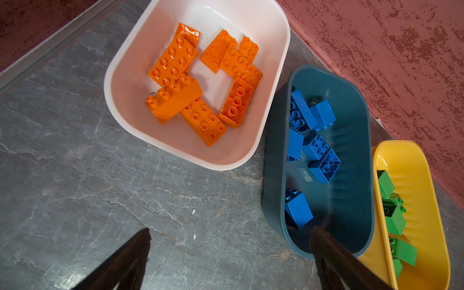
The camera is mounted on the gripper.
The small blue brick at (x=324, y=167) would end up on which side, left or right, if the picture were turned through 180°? Left
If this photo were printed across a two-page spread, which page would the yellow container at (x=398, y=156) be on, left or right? Right
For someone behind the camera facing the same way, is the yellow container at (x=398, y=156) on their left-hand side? No
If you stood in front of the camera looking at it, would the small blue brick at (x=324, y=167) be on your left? Yes
